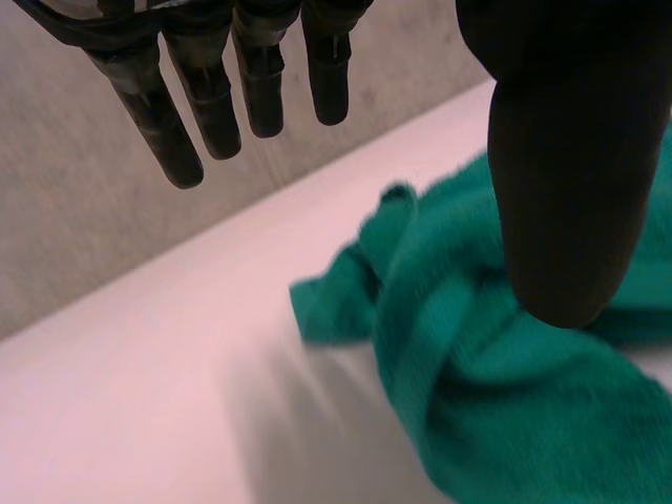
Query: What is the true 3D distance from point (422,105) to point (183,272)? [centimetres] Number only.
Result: 53.7
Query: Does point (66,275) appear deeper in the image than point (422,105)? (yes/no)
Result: no
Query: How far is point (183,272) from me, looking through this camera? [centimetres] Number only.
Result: 53.5
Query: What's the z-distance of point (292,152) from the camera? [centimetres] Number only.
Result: 70.3
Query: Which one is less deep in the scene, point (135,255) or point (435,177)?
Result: point (435,177)
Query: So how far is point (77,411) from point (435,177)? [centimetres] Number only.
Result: 40.9
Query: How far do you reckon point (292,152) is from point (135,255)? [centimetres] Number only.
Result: 30.2
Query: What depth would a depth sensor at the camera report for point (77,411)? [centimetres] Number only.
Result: 33.2
